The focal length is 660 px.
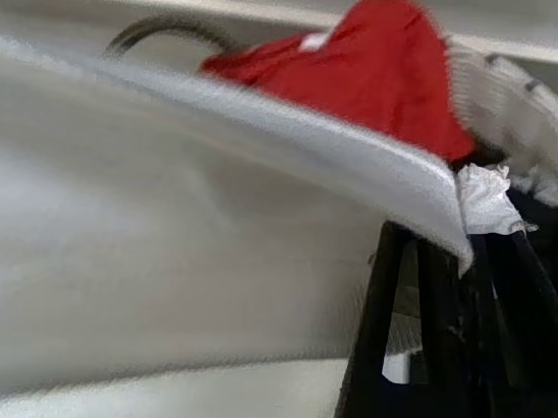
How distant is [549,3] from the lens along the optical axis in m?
0.70

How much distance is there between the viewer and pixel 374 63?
46.0 cm

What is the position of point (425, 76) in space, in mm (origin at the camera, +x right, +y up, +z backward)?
(106, 96, -465)

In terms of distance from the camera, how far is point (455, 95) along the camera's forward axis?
0.55 meters

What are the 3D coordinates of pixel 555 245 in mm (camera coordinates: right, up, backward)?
(207, -28, -467)

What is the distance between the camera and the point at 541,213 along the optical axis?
0.48 metres

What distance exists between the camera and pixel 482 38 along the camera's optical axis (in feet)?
2.55

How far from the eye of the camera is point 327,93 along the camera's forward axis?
46.5 cm

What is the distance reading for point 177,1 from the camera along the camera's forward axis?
0.85m

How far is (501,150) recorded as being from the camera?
0.58 m

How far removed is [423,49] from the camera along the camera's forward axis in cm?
47.0
